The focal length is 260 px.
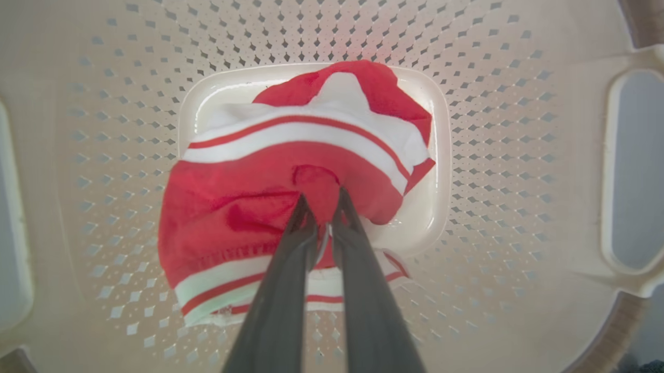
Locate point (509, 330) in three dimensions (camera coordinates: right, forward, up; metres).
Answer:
(0.113, 0.157, -0.095)

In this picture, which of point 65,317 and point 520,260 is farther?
point 520,260

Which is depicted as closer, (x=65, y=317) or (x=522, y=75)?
(x=65, y=317)

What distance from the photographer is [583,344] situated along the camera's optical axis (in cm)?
12.4

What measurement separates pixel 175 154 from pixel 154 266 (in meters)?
0.10

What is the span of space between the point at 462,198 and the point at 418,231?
58 millimetres

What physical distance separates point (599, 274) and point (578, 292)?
0.01 meters

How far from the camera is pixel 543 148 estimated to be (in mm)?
161

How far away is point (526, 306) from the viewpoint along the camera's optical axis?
6.21 inches

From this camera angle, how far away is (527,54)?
15.3 centimetres

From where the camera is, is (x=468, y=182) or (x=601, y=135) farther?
(x=468, y=182)

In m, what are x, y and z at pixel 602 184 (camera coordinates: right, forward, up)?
(0.150, 0.134, -0.002)

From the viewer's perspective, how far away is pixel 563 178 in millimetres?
151

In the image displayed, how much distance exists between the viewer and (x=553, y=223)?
6.16 inches

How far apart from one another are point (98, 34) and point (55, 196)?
89mm

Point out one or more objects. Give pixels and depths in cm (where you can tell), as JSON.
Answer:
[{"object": "basket", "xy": [493, 155], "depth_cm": 20.1}, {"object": "red clothes", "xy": [249, 176]}]

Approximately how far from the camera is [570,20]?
12.5 centimetres

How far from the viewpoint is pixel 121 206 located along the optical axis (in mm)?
172
